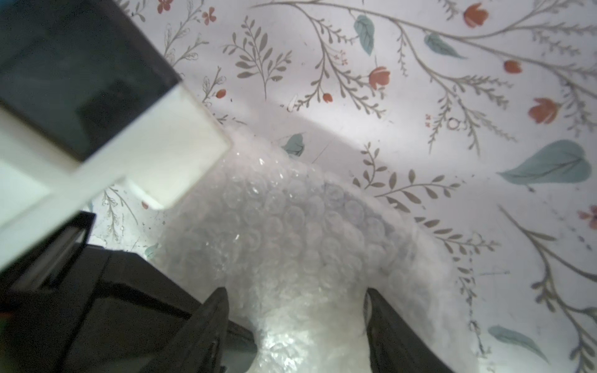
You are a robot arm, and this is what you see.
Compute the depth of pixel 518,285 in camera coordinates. 10.1 cm
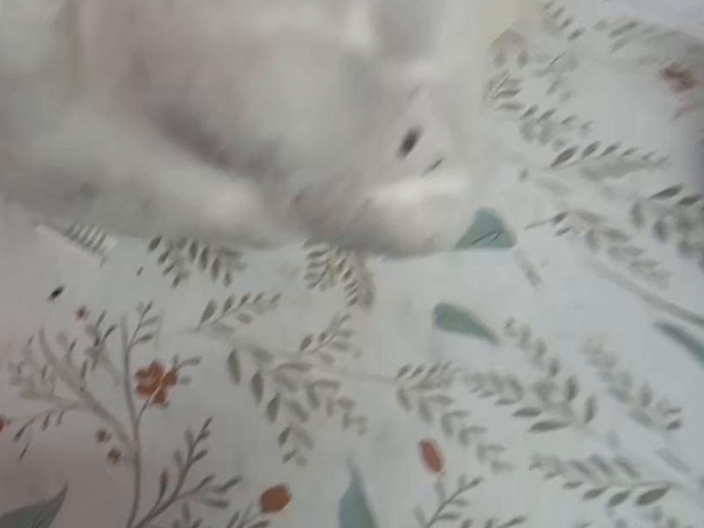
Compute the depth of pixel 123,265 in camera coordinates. 17.7 cm
